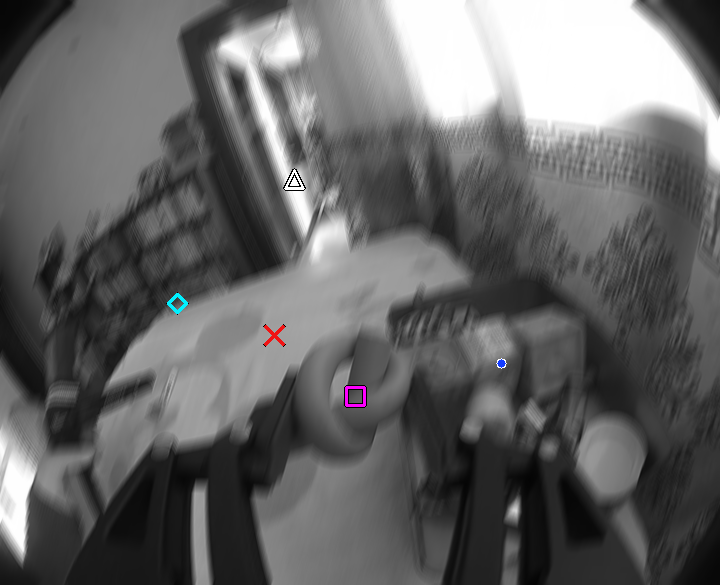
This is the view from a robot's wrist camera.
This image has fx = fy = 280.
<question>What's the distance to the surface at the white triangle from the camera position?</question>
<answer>around 296 cm</answer>
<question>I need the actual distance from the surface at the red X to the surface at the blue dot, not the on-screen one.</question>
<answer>around 32 cm</answer>
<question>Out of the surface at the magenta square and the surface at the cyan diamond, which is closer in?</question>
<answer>the surface at the magenta square</answer>
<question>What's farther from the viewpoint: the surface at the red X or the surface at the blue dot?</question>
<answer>the surface at the red X</answer>
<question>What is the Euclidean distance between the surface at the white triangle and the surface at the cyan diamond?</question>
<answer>around 205 cm</answer>
